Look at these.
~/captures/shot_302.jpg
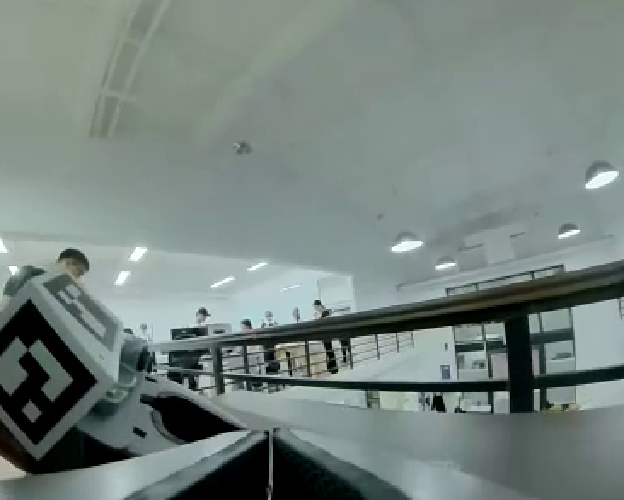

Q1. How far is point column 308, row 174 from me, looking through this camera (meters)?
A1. 4.03

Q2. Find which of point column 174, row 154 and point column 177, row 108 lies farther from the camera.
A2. point column 174, row 154

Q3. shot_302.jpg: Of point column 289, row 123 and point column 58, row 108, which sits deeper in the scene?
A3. point column 289, row 123

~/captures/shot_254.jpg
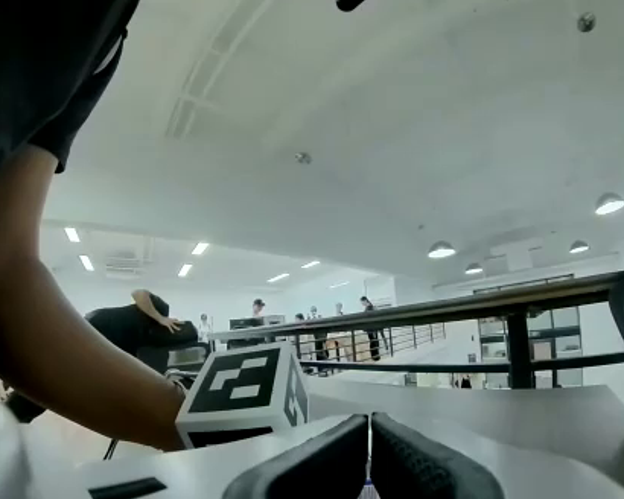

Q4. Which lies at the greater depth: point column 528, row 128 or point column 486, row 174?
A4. point column 486, row 174

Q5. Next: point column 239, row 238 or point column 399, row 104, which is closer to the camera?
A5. point column 399, row 104

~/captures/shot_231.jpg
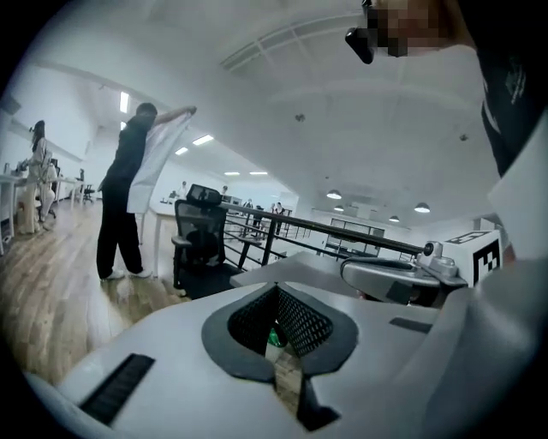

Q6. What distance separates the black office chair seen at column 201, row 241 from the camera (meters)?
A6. 1.06

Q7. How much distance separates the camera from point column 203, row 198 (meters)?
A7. 1.14

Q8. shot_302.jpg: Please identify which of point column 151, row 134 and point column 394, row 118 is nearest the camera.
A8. point column 151, row 134

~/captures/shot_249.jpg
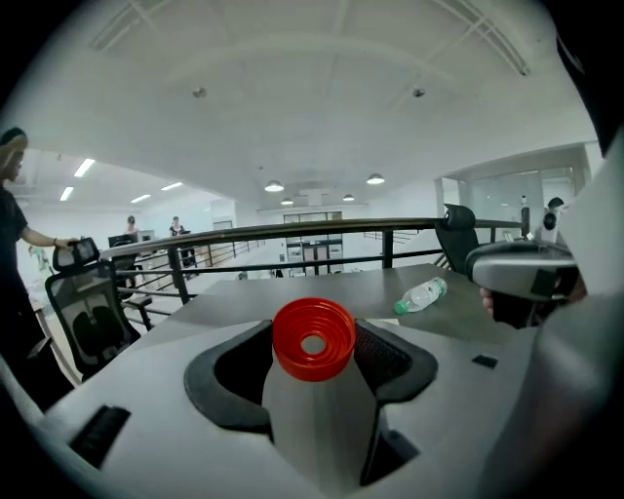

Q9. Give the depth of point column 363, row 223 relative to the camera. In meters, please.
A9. 0.81

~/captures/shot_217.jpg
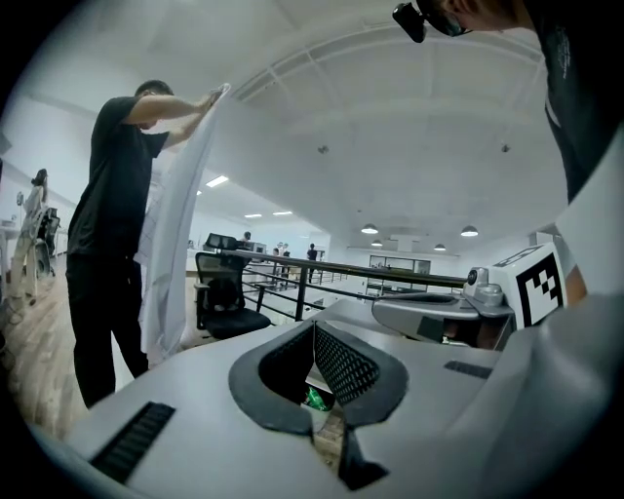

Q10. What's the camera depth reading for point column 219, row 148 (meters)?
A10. 1.87

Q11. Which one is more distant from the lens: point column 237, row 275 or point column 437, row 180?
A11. point column 437, row 180

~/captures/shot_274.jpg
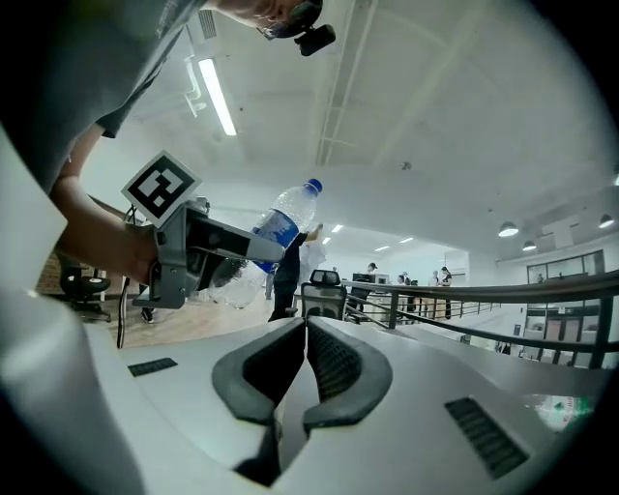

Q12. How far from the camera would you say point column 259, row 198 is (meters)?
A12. 3.03

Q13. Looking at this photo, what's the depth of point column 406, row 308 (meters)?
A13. 2.97

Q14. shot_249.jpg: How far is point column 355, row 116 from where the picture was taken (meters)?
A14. 2.74

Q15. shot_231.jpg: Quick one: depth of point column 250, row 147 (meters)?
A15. 2.87

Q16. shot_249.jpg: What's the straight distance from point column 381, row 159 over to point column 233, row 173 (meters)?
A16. 5.00

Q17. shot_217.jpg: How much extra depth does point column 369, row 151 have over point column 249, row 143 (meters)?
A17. 0.65

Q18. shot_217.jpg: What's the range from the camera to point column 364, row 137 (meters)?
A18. 2.58

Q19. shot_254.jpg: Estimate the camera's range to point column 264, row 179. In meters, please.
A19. 3.66

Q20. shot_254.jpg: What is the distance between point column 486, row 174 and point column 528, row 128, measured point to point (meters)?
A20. 1.10

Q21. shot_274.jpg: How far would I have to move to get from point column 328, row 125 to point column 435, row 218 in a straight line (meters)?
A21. 3.43

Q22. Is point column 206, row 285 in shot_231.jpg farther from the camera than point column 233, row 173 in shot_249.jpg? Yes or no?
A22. No.

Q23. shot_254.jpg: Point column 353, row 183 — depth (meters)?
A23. 3.96

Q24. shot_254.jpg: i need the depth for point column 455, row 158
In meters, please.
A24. 3.23

